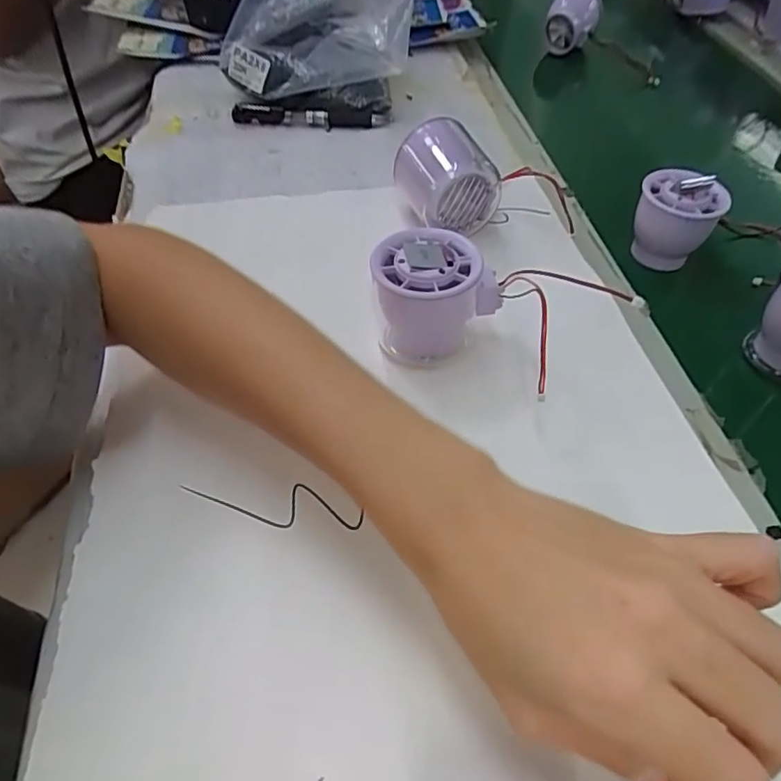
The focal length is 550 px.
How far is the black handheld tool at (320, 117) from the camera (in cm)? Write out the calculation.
Edges: (231, 114), (388, 118)
Physical span across the view: about 14.0 cm
Span in pixels = sqrt((388 - 231)^2 + (118 - 114)^2) = 157 px
Depth = focal length * physical span / span in pixels = 550 * 14.0 / 157 = 49.0 cm
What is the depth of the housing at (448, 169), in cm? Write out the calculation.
Edges: (409, 133), (484, 225)
Physical span across the view: about 8.3 cm
Span in pixels = sqrt((484 - 409)^2 + (225 - 133)^2) = 119 px
Depth = focal length * physical span / span in pixels = 550 * 8.3 / 119 = 38.4 cm
